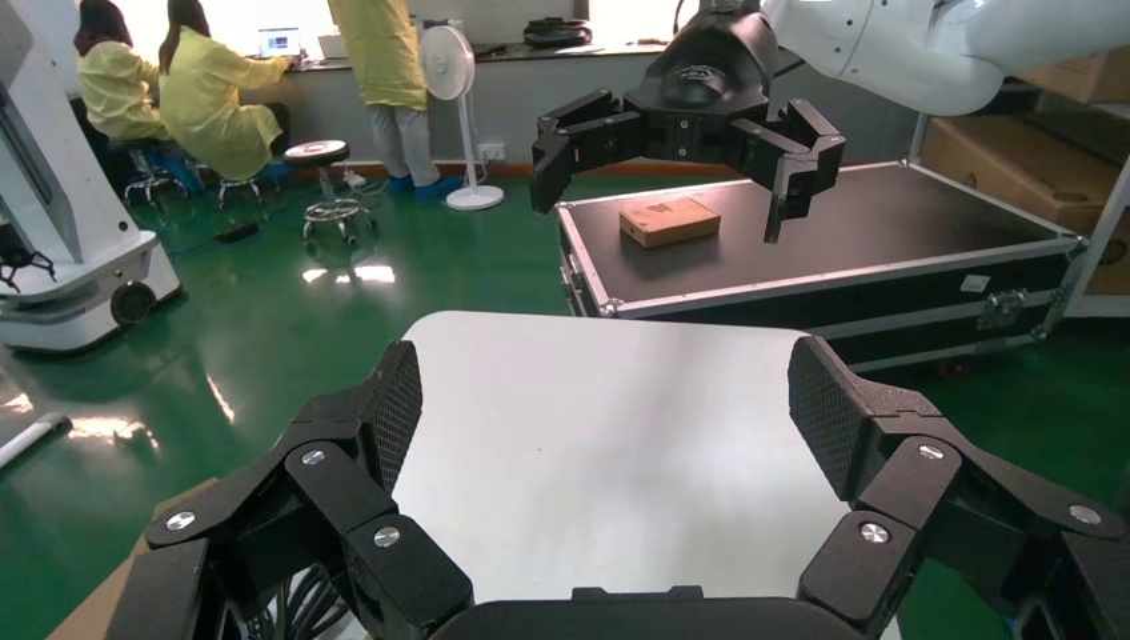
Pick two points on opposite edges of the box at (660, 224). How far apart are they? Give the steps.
Physical size ≈ 26.6 cm
Edge pixels: (623, 233), (713, 212)
Size in pixels = √((713 - 623)² + (233 - 212)²) = 92 px
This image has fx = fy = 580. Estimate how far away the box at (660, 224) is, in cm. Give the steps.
Distance = focal length × physical size / size in pixels = 580 × 26.6 / 92 = 167.7 cm
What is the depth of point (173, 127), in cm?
321.3
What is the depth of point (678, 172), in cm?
387.8
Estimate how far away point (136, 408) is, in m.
1.926
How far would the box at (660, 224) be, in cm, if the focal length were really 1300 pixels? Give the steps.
Distance = focal length × physical size / size in pixels = 1300 × 26.6 / 92 = 375.9 cm
